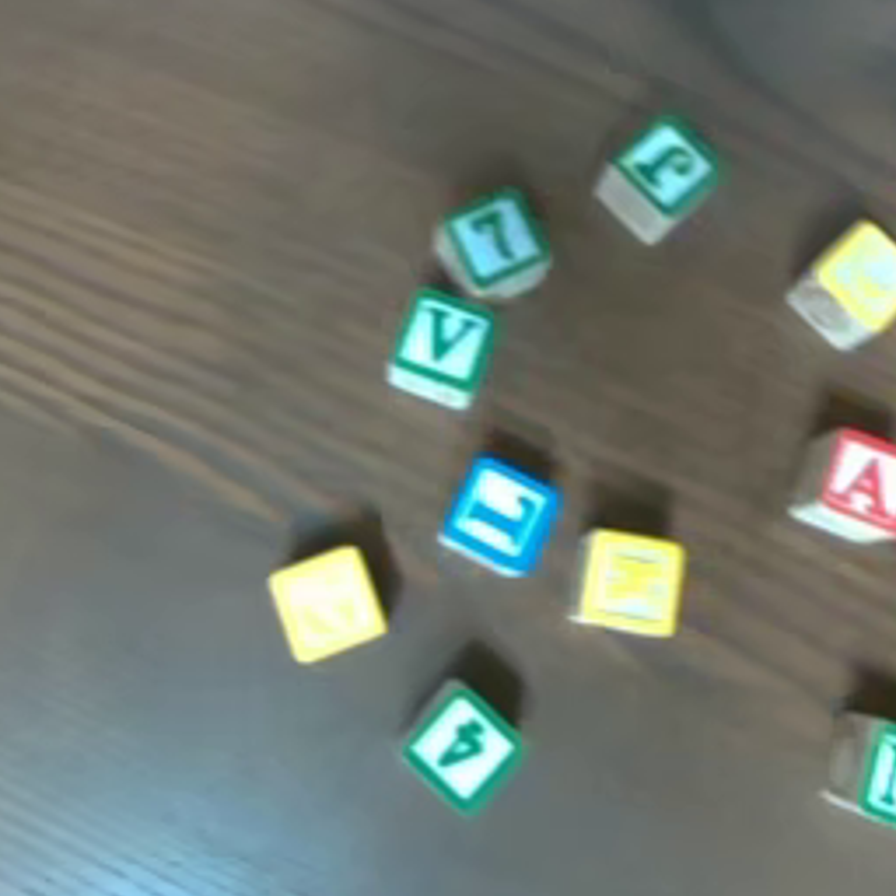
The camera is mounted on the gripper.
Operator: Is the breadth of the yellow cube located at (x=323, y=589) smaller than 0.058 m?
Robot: yes
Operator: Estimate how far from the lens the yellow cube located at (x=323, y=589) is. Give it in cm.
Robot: About 37.0 cm from the camera.
